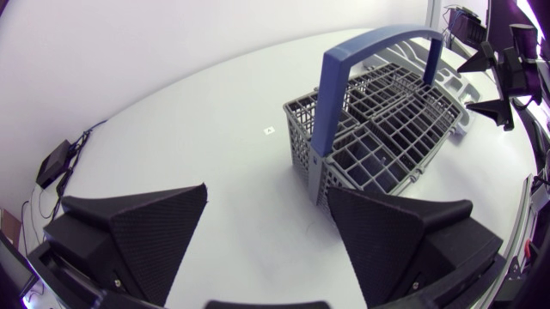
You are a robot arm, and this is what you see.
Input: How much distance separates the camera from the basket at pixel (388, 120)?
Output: 17.5 centimetres
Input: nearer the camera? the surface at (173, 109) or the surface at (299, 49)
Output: the surface at (173, 109)
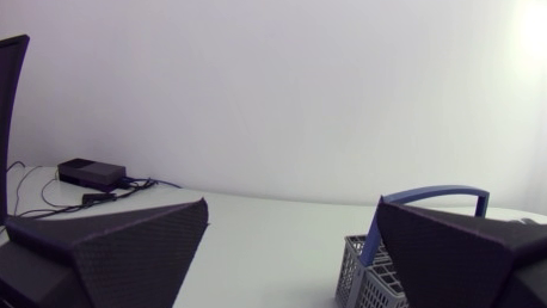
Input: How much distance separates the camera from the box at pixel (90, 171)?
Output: 70.7 centimetres
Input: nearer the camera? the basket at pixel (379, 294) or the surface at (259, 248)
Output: the basket at pixel (379, 294)
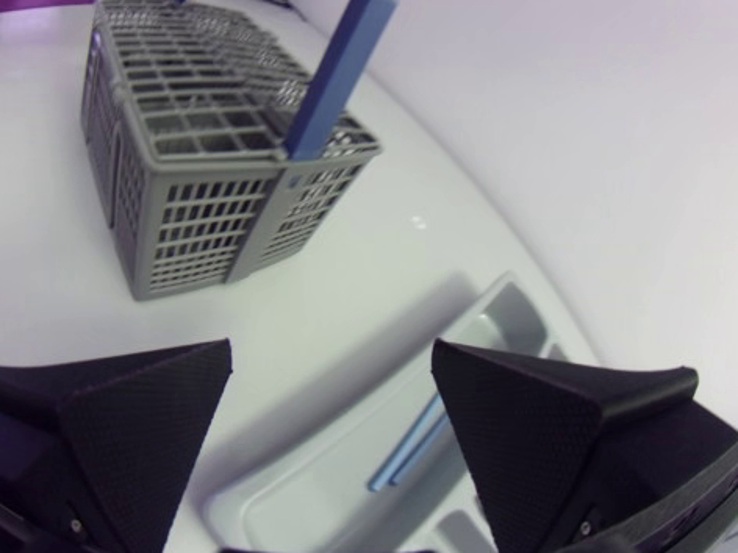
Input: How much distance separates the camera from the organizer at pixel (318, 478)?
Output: 19.2 centimetres
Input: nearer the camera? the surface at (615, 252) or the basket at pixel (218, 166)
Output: the basket at pixel (218, 166)
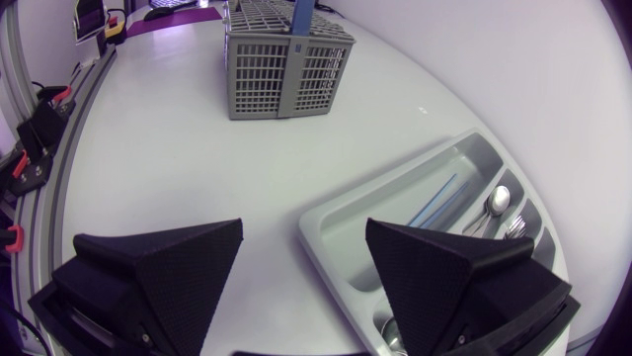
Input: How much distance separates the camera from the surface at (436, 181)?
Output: 28.0 centimetres
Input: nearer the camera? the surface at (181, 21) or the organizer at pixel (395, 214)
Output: the organizer at pixel (395, 214)
